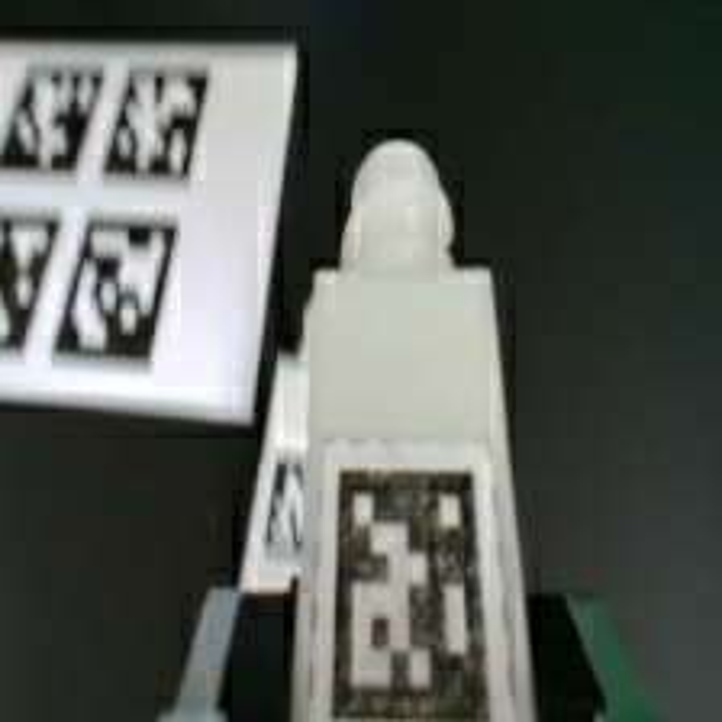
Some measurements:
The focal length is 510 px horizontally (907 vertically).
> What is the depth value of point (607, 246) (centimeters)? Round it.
24 cm from the camera.
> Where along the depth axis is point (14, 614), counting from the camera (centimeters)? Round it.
Roughly 20 cm from the viewpoint.
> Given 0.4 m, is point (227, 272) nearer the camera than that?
yes
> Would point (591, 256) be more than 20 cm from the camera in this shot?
yes
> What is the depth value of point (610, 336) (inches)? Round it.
Looks like 9 in.
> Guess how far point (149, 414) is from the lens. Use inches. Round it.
Depth: 9 in.
